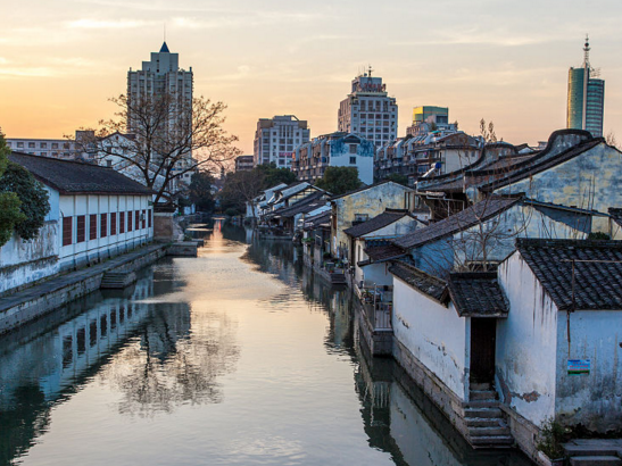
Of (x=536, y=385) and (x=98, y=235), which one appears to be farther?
(x=98, y=235)

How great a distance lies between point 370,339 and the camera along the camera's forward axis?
836 inches

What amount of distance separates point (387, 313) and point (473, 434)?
8.39m

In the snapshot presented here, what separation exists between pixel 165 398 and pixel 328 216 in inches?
1223

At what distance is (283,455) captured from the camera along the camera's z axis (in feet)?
41.9

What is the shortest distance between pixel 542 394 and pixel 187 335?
1353 centimetres

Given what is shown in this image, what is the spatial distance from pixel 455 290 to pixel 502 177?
1201 centimetres

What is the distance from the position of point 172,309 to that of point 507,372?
55.2ft

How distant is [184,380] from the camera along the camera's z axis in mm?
17688

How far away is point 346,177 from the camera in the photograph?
67030 mm

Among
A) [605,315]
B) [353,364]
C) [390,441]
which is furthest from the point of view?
[353,364]

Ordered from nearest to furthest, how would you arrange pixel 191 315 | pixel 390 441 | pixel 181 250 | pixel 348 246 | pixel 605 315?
1. pixel 605 315
2. pixel 390 441
3. pixel 191 315
4. pixel 348 246
5. pixel 181 250

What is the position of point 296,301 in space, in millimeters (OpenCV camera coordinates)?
(-616, 2836, 29882)

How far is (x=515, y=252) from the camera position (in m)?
13.0

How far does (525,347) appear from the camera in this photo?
1258cm

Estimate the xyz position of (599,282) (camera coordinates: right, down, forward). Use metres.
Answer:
(4.72, 0.81, 12.04)

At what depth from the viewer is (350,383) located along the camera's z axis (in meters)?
17.9

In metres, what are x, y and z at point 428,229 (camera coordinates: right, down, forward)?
(3.78, -0.12, 23.66)

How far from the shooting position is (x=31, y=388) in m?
16.9

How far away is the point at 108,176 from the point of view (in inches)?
1811

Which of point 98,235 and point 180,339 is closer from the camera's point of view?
point 180,339

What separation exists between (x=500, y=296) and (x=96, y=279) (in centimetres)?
2247

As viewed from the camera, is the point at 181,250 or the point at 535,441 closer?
the point at 535,441
